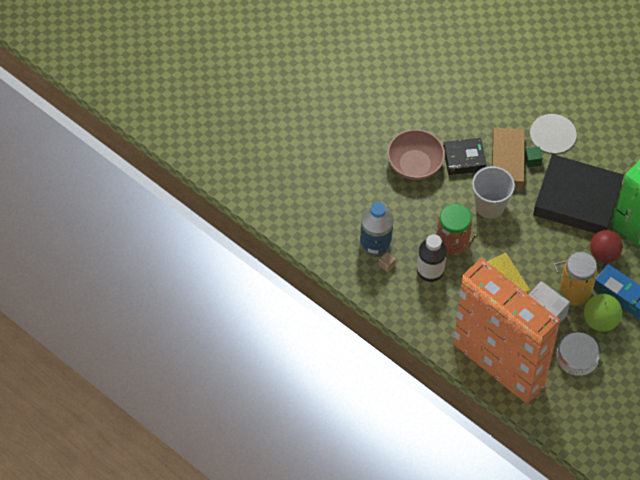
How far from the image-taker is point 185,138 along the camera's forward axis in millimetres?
4624

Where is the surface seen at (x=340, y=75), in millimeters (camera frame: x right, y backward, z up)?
(44, -4711, 354)

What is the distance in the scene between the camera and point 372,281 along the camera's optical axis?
4457 mm

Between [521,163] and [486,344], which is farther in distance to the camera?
[521,163]

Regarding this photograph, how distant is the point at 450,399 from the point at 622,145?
915mm

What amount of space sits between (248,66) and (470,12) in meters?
0.507

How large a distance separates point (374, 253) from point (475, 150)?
0.325 meters

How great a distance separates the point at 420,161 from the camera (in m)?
4.599

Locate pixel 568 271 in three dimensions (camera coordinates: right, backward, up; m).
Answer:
(0.494, -4.346, -0.063)

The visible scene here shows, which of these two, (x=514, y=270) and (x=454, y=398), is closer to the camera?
(x=514, y=270)

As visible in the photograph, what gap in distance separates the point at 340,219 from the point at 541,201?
417 millimetres

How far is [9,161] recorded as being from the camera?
14.993ft

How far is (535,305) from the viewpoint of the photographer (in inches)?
161.78

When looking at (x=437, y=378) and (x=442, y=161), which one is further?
(x=437, y=378)

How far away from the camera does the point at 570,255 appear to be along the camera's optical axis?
4361 millimetres

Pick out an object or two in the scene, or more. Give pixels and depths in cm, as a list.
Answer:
- jar (578, 278): 433.9 cm

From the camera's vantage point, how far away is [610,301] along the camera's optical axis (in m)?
4.364

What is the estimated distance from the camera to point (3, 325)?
17.516ft
